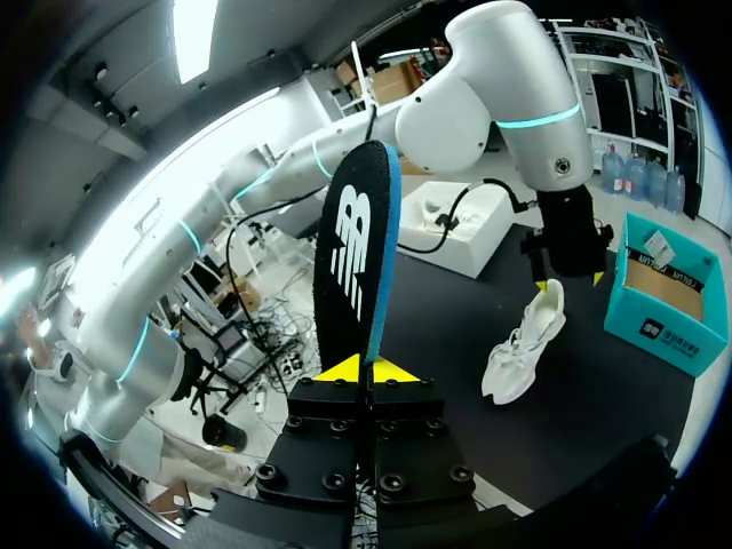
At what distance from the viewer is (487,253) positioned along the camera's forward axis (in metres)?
0.66

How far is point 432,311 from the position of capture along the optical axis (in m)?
0.65

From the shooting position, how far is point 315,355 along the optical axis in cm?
175.4

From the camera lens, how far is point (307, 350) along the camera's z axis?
71.53 inches

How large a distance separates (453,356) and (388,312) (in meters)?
0.26

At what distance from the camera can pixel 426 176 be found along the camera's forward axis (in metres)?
3.39

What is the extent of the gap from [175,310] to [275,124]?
390.0cm

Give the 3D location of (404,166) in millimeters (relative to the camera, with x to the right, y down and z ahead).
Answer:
(581, -1667, 3631)

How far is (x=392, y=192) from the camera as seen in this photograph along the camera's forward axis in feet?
0.32

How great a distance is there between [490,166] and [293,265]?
296.5 centimetres

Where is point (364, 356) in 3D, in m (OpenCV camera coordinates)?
(-0.002, 0.040, 0.107)

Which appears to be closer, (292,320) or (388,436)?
(388,436)

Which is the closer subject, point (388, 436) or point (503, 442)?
point (388, 436)

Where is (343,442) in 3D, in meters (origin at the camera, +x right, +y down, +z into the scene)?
(-0.008, 0.055, 0.063)

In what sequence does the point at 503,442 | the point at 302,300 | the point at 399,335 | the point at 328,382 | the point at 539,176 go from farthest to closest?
the point at 302,300, the point at 399,335, the point at 503,442, the point at 539,176, the point at 328,382

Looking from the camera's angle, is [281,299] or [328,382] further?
[281,299]

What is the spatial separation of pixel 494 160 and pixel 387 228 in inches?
142.55

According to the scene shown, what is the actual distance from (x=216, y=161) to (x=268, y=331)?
343.0 cm

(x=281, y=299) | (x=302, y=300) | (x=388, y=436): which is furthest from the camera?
(x=281, y=299)

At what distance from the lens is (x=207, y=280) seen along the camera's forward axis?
3.44 meters

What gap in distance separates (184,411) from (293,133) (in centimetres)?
490.5

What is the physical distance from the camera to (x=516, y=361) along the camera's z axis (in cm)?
37.1

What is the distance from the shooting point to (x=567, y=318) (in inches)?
16.82
